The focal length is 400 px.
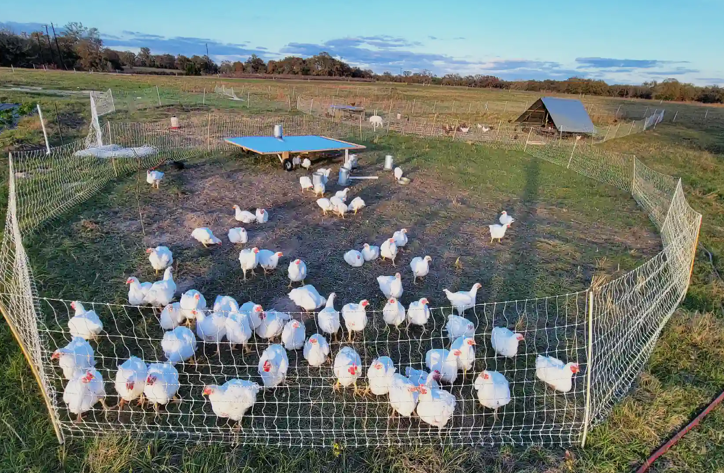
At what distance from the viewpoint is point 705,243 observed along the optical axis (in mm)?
8789

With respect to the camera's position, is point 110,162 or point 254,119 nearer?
point 110,162

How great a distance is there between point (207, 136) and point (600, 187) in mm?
13041

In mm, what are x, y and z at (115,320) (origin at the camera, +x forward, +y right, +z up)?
(5230, -3193, -1088)

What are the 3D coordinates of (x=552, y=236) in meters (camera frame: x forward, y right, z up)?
(8.88, 4.22, 0.00)

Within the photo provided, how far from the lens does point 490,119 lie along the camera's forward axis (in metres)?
25.5

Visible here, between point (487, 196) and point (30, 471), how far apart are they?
1060 cm

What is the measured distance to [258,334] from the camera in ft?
16.3

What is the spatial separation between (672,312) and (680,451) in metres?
2.56

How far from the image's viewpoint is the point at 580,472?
3620 millimetres

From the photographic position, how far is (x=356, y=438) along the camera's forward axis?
3.88m

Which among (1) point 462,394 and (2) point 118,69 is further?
(2) point 118,69

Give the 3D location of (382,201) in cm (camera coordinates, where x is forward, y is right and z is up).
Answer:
(1037, 54, 88)

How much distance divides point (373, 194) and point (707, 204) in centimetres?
984

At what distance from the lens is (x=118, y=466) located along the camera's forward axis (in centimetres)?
340

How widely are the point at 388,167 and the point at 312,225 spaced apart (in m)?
4.94

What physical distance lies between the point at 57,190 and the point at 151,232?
10.7ft

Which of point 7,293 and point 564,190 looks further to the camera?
point 564,190

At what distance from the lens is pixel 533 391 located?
459 cm

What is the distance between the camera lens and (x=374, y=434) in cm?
398

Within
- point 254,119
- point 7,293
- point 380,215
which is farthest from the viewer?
point 254,119

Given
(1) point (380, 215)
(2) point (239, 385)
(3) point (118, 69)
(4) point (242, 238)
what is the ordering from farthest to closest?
(3) point (118, 69)
(1) point (380, 215)
(4) point (242, 238)
(2) point (239, 385)

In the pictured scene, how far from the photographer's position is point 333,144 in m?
12.6
